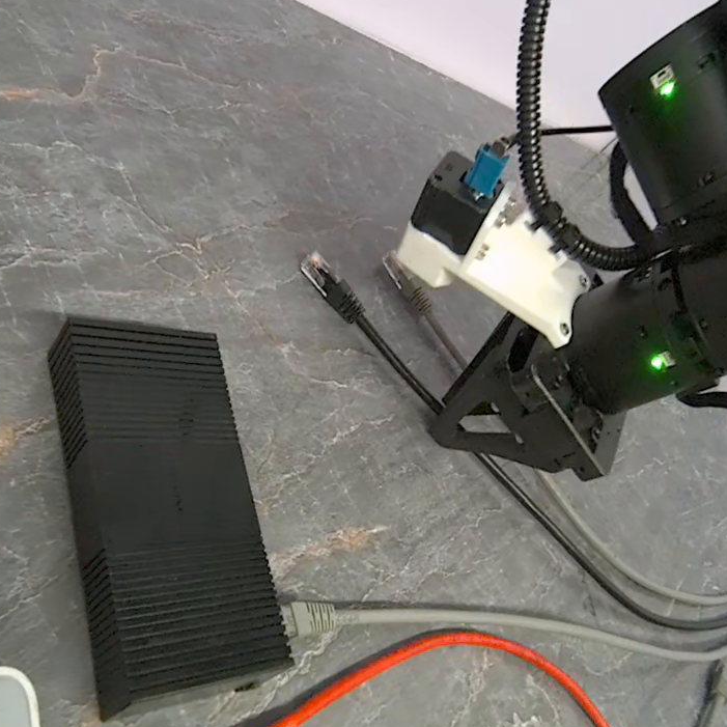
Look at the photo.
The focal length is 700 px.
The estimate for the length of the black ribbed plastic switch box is fourteen centimetres.
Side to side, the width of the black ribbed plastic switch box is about seven centimetres.
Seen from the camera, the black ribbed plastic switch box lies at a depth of twenty-six centimetres.
